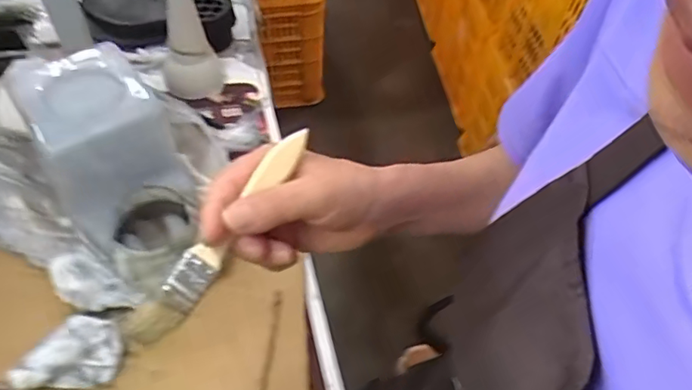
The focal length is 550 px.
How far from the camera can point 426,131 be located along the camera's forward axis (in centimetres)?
202.6

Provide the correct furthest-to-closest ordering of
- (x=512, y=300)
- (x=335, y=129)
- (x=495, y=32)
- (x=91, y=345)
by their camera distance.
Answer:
(x=335, y=129) → (x=495, y=32) → (x=91, y=345) → (x=512, y=300)

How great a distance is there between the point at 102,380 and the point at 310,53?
4.427ft

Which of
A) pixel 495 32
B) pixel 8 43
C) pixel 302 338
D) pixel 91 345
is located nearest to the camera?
pixel 91 345

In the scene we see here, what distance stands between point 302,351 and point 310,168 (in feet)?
0.648

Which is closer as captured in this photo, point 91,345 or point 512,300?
point 512,300

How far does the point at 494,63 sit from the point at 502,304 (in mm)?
1246

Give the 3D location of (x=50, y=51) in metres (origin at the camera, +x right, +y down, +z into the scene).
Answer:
(-0.373, -0.182, 0.695)

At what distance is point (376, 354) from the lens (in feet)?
4.015

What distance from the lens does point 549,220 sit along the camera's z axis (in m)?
0.263

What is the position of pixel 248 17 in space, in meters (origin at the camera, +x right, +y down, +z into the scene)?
(-0.143, -0.260, 0.802)

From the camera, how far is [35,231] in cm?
51.2

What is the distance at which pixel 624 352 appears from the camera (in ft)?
0.683

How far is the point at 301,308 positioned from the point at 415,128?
1.557m

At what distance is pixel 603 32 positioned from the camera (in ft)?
0.985

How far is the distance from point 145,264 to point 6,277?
13.8cm

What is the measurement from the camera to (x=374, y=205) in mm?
347

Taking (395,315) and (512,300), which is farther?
(395,315)

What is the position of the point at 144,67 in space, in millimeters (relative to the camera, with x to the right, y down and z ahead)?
(-250, -158, 683)

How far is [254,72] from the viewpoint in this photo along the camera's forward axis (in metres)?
0.700

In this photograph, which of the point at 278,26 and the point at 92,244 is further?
the point at 278,26

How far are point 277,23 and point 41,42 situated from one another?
88.0 centimetres

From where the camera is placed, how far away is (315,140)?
1.745 metres
